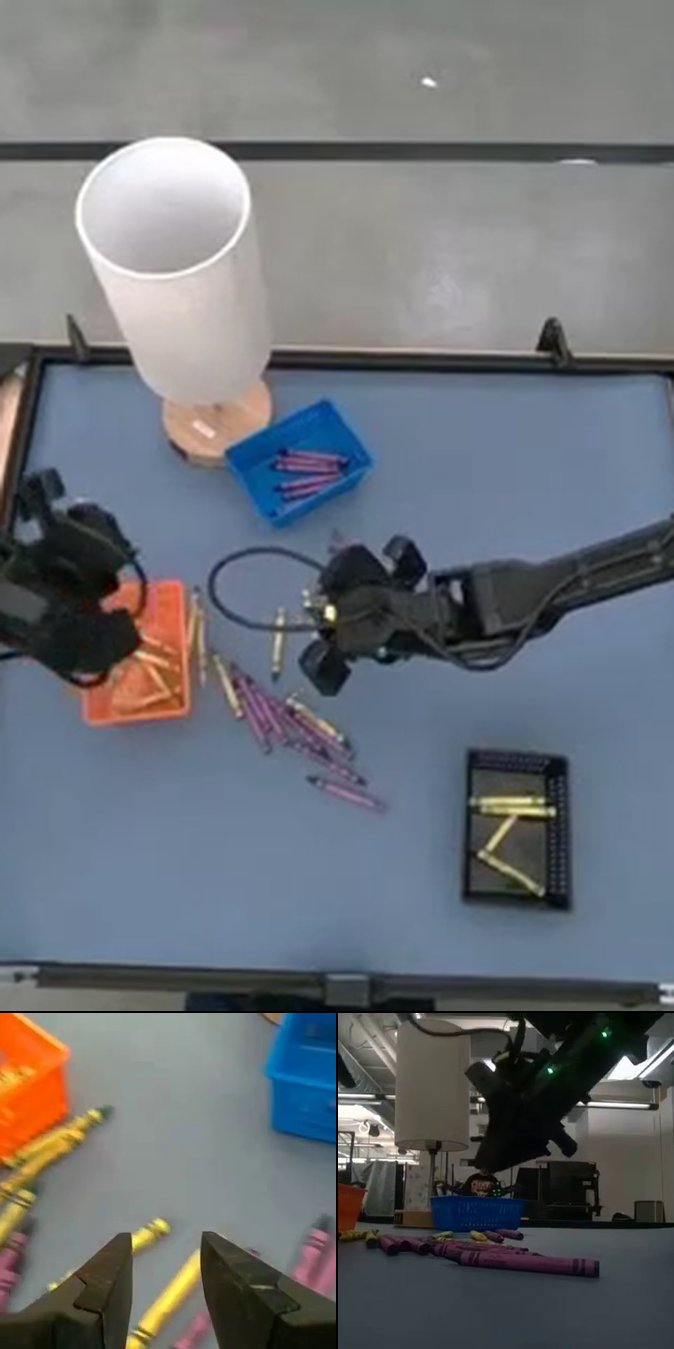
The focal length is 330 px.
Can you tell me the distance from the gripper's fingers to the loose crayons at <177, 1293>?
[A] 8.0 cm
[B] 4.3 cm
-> A
